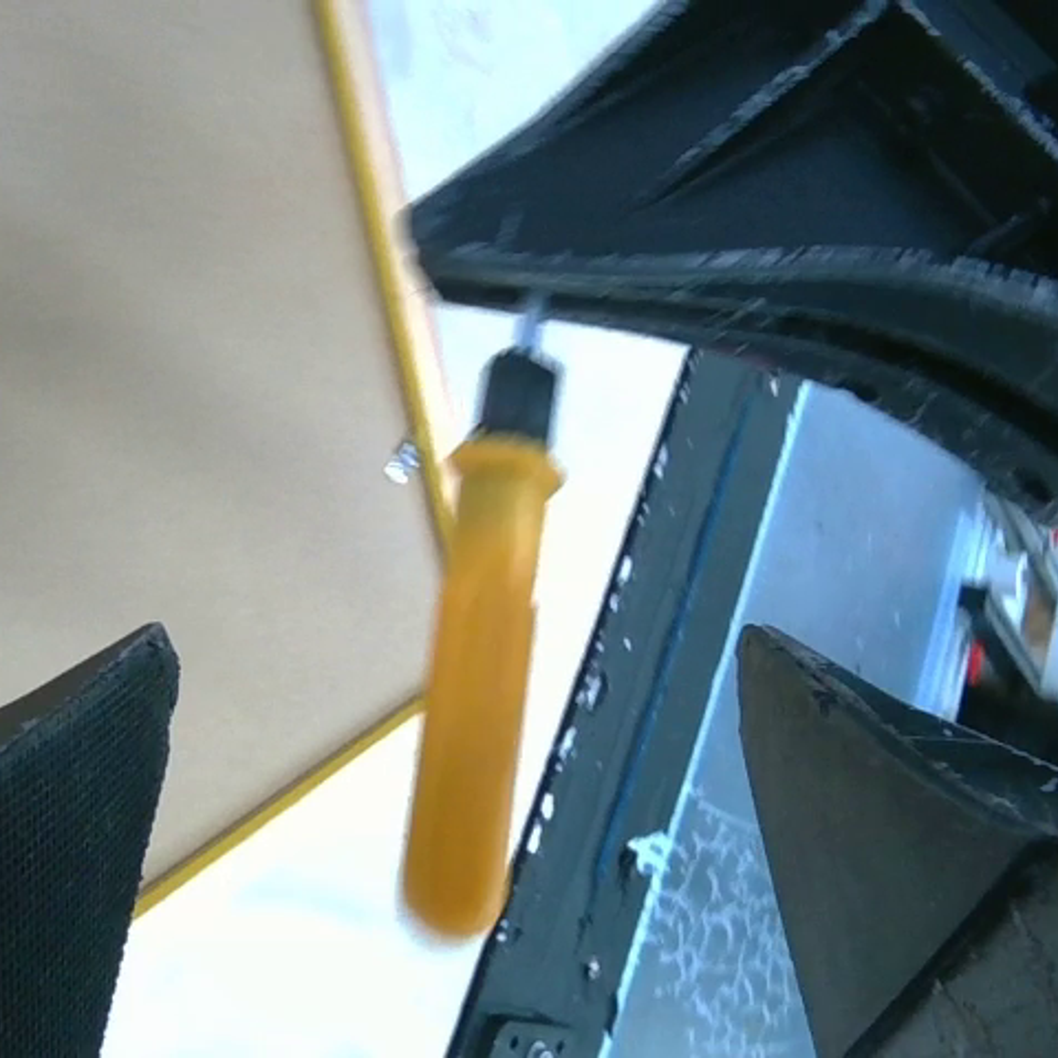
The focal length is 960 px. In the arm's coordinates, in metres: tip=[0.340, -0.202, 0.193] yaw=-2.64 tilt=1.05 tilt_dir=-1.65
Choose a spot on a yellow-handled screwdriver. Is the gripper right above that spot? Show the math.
Yellow-handled screwdriver: pixel (459, 849)
Spot straight below the gripper: (458, 652)
Error right in the picture ≈ -0.011 m
Error up in the picture ≈ -0.025 m
Picture right, in the arm's axes = (cos(yaw), sin(yaw)) = (cos(-2.64), sin(-2.64)) = (-0.877, -0.481)
Picture up, in the arm's axes = (-sin(yaw), cos(yaw)) = (0.481, -0.877)
Move = error right × picture right + error up × picture up = -0.011 × (-0.877, -0.481) + (-0.025) × (0.481, -0.877) = (-0.002, 0.027) m
Target = tip + move = (0.340, -0.202) + (-0.002, 0.027) = (0.338, -0.175) m
Length of the move = √((-0.002)² + 0.027²) = 0.027 m
Lined up (within 0.02 m)? 0.027 ≥ 0.02, so no
